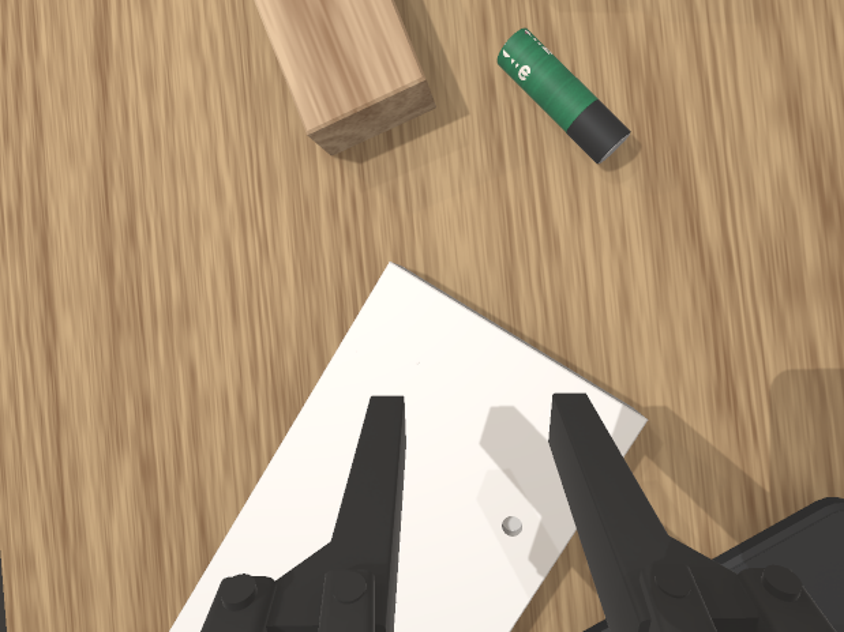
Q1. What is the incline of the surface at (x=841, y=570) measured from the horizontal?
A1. Approx. 0°

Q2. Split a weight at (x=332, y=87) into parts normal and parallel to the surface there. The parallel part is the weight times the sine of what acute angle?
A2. Approx. 0°

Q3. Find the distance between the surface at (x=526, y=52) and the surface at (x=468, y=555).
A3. Approx. 6.4 inches

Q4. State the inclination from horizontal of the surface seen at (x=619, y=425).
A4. Approx. 0°

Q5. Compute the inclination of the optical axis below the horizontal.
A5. Approx. 80°

